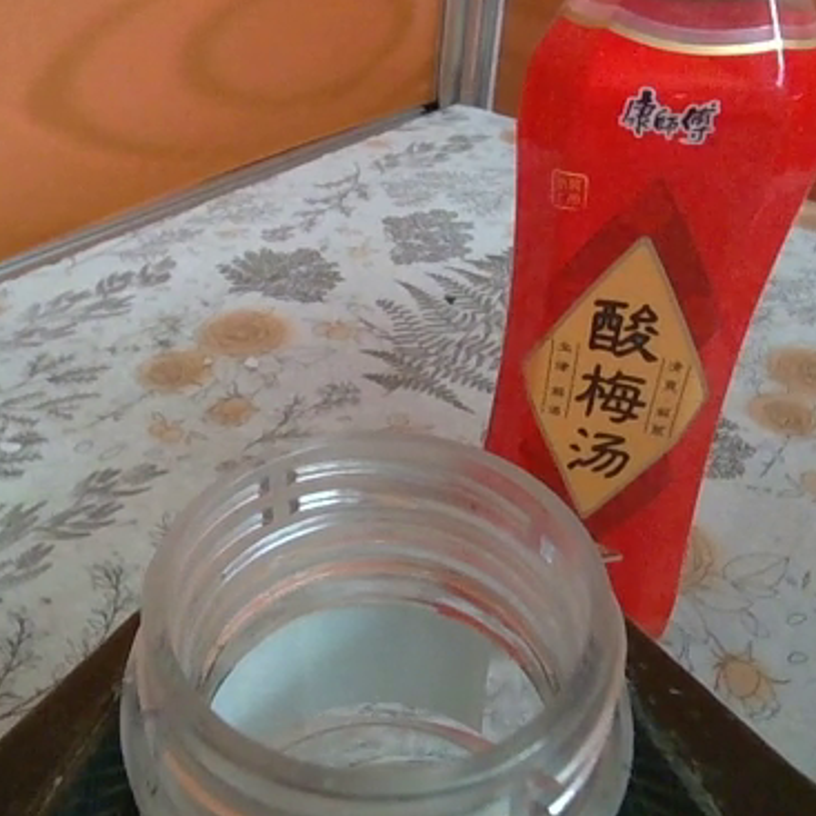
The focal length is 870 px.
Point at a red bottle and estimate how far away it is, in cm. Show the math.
Position in the image: (677, 116)
Endpoints: (519, 156), (778, 244)
Apparent size = √((778 - 519)² + (244 - 156)²) = 274 px
Actual size ≈ 5.6 cm
Depth = focal length · actual size / apparent size = 870 · 5.6 / 274 = 17.8 cm
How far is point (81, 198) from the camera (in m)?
0.507
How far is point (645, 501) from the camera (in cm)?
21.4
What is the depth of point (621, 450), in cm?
20.8
